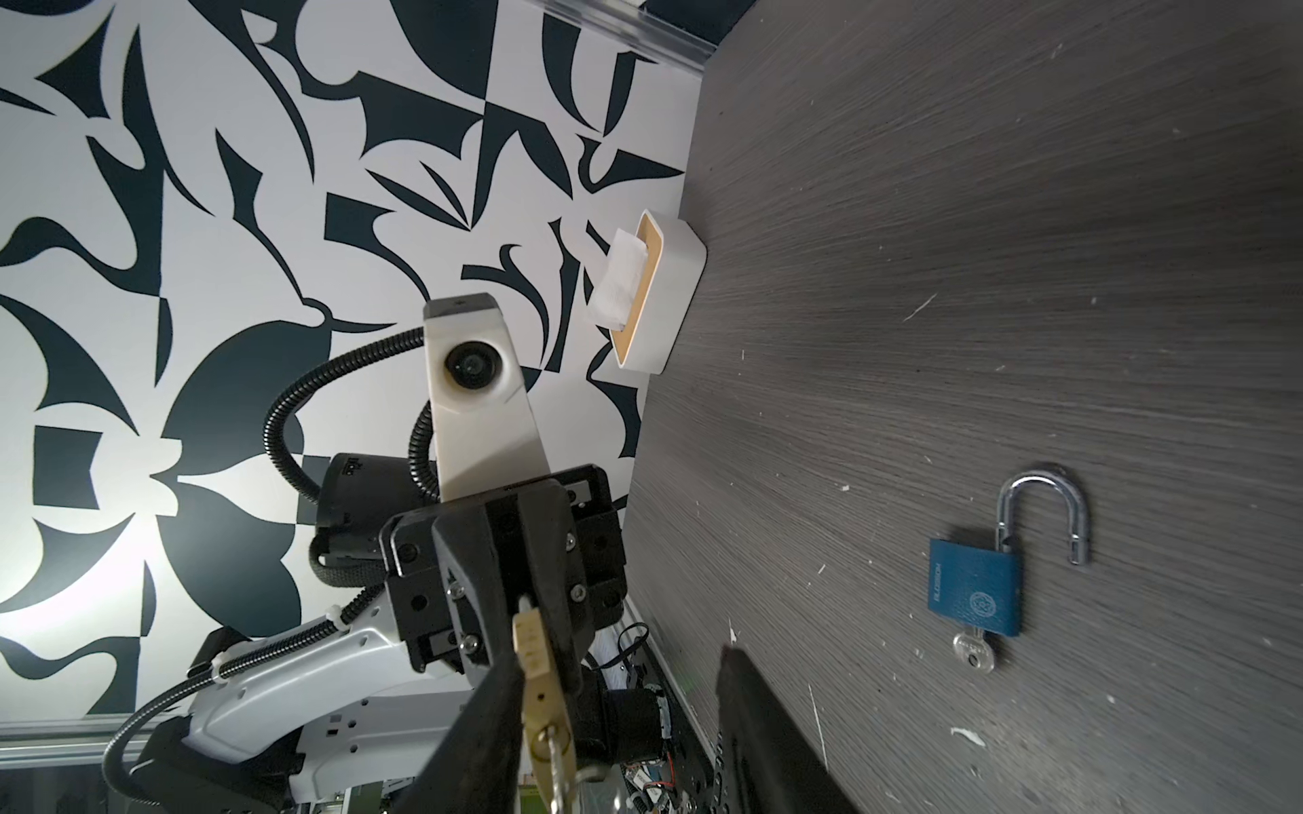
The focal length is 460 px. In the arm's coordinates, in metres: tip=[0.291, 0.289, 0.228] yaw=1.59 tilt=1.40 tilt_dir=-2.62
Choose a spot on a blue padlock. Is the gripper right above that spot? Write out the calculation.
Blue padlock: at (974, 578)
Spot straight below the gripper: (1208, 691)
Offset right in the image ≈ -0.051 m
Offset up in the image ≈ 0.045 m
Image right, in the arm's axes = (cos(yaw), sin(yaw)) = (cos(1.59), sin(1.59)) = (-0.019, 1.000)
Image up, in the arm's axes = (-sin(yaw), cos(yaw)) = (-1.000, -0.019)
Move = offset right × image right + offset up × image up = -0.051 × (-0.019, 1.000) + 0.045 × (-1.000, -0.019) = (-0.044, -0.052) m
Target = tip + move = (0.291, 0.289) + (-0.044, -0.052) = (0.247, 0.237) m
Length of the move = √((-0.044)² + (-0.052)²) = 0.068 m
Lined up (within 0.02 m)? 0.068 ≥ 0.02, so no
